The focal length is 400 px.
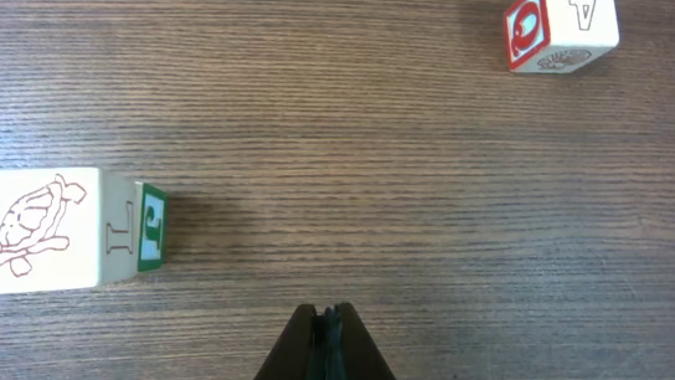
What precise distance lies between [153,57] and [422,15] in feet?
0.397

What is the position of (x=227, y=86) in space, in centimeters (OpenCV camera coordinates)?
(-4.7, -4.4, 16.9)

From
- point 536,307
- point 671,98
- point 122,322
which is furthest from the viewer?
point 671,98

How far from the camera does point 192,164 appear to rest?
163 millimetres

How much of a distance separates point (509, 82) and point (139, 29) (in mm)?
166

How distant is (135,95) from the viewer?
163 mm

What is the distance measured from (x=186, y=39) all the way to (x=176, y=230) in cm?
8.1

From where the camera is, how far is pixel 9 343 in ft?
0.480

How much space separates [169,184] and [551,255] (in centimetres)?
16.7

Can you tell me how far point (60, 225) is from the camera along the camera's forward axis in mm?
98

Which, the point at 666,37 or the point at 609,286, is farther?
the point at 666,37

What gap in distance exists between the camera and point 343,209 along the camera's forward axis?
0.556ft

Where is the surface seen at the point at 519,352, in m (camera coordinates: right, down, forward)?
(0.077, 0.069, 0.173)

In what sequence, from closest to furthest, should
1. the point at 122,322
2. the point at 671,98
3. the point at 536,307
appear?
the point at 122,322, the point at 536,307, the point at 671,98

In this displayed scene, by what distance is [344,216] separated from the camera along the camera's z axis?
0.555 ft

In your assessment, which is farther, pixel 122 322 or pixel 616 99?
pixel 616 99

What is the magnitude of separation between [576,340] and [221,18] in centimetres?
20.8

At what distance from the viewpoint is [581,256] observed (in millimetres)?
182

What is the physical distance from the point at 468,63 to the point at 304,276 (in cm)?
12.1

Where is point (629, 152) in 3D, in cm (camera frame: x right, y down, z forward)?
(13.8, -1.8, 19.1)

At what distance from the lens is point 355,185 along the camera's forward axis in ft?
0.562

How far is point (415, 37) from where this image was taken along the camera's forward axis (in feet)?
0.602
